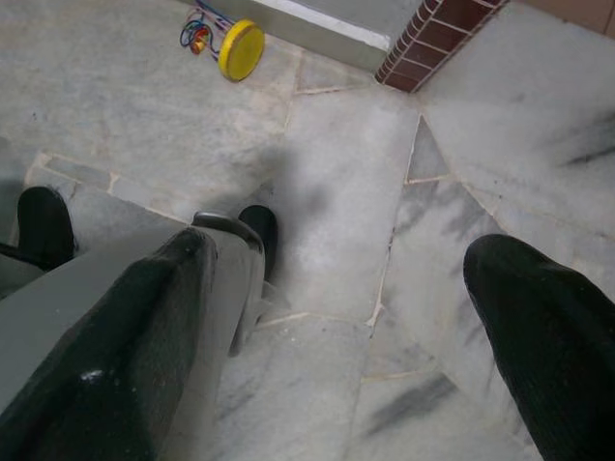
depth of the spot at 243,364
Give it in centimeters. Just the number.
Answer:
63.5
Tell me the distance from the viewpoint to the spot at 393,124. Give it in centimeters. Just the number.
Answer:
63.3
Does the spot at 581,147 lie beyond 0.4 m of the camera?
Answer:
yes
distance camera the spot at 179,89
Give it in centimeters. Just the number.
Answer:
61.6
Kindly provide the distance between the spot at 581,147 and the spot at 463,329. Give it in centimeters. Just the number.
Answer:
35.7
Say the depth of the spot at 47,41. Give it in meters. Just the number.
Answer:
0.609
